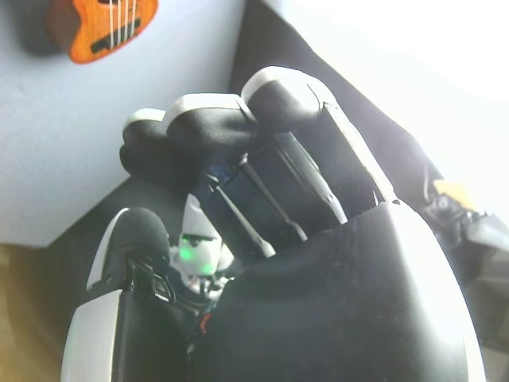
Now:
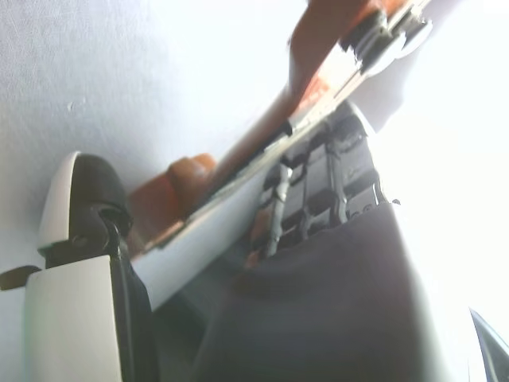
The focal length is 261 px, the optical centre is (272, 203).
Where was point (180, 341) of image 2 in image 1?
[170, 197]
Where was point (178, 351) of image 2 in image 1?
[169, 205]
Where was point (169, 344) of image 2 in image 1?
[160, 200]
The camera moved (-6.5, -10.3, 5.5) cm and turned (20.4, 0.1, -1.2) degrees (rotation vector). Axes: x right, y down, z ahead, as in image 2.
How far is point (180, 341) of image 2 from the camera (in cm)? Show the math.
Match in image 1: (170, 197)
Lens distortion: small
With the camera's turn undone = (170, 197) rotated by (-20.4, -0.1, 1.2) degrees = (163, 291)
Disparity in y = 291 - 341 = -50 px
Pixels from centre = 291 - 203 = 88 px
Depth = (focal length · move down - pixels from centre · move ahead) / disparity = (261 · (-10.3) - 88 · 5.5) / (-50) = (-2688.3 - 484) / (-50) = -3172.3 / (-50) = 63.4 cm
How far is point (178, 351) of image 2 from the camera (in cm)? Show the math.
Match in image 1: (169, 205)
Lens distortion: small
With the camera's turn undone = (169, 205) rotated by (-20.4, -0.1, 1.2) degrees = (160, 300)
Disparity in y = 300 - 351 = -51 px
Pixels from centre = 300 - 203 = 97 px
Depth = (focal length · move down - pixels from centre · move ahead) / disparity = (261 · (-10.3) - 97 · 5.5) / (-51) = (-2688.3 - 533.5) / (-51) = -3221.8 / (-51) = 63.2 cm
